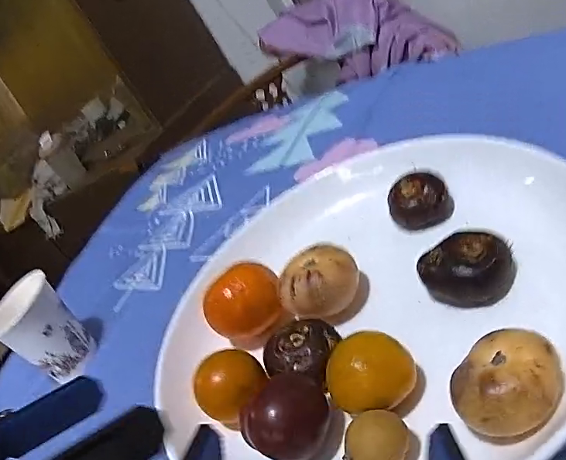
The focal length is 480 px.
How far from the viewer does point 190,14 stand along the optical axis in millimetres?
1363

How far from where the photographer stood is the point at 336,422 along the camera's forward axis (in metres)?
0.21

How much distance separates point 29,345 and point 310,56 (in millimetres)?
942

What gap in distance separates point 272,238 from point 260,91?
928 millimetres

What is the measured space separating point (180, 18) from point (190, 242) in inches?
43.98

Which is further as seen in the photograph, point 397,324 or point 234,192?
point 234,192

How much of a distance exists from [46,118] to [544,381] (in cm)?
165.3

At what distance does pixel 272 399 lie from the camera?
18.8 cm

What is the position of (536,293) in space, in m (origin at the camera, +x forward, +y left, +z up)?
(0.205, -0.122, -0.027)

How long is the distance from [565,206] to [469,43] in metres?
1.15

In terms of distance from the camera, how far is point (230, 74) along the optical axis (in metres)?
1.48

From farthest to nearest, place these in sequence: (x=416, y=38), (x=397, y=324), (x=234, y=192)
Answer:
(x=416, y=38) → (x=234, y=192) → (x=397, y=324)

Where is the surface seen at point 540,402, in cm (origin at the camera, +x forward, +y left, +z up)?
(14.0, -9.0, -5.8)

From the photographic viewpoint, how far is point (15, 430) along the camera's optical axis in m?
0.17

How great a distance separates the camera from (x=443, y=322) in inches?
8.82

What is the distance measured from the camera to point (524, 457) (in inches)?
5.02

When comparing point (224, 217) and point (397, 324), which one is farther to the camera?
point (224, 217)

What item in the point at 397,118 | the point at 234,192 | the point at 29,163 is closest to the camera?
the point at 397,118

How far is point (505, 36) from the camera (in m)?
1.12

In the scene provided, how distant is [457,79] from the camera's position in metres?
0.42

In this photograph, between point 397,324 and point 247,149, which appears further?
point 247,149

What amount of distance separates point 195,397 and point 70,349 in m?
0.20

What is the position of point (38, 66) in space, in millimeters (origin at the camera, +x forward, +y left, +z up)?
(1261, 743, 522)
